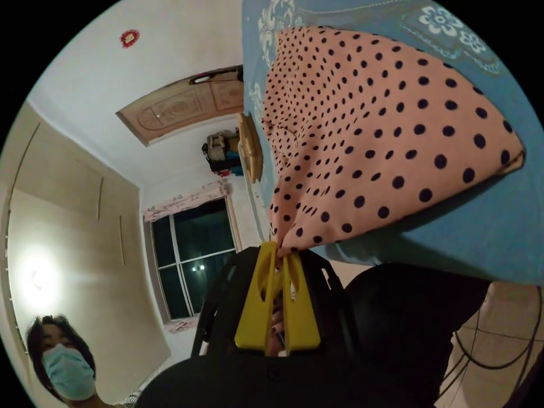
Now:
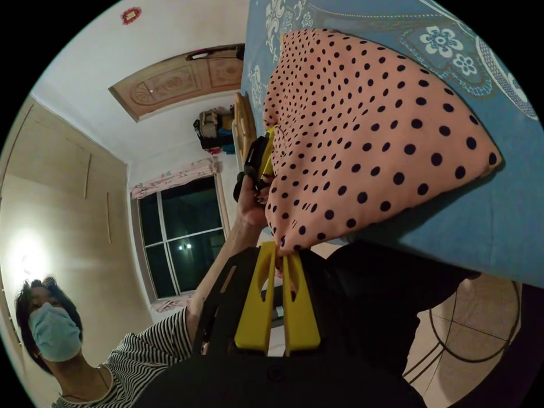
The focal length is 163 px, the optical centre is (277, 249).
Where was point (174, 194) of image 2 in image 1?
[186, 217]
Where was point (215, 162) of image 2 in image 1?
[225, 184]
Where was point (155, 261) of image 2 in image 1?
[168, 282]
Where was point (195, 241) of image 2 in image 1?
[208, 262]
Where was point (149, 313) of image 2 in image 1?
[162, 334]
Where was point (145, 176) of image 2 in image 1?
[157, 199]
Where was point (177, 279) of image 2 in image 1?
[191, 300]
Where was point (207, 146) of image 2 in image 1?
[216, 169]
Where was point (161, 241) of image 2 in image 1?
[174, 263]
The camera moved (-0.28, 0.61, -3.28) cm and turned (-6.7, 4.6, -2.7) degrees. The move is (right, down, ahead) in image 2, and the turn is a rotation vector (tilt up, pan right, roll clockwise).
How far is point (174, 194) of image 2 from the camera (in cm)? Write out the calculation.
Match in image 1: (186, 217)
Lens distortion: too large to triangulate
Depth by eye: about 343.1 cm
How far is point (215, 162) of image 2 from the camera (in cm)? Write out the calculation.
Match in image 1: (225, 184)
Lens distortion: too large to triangulate
Depth by eye: about 324.6 cm
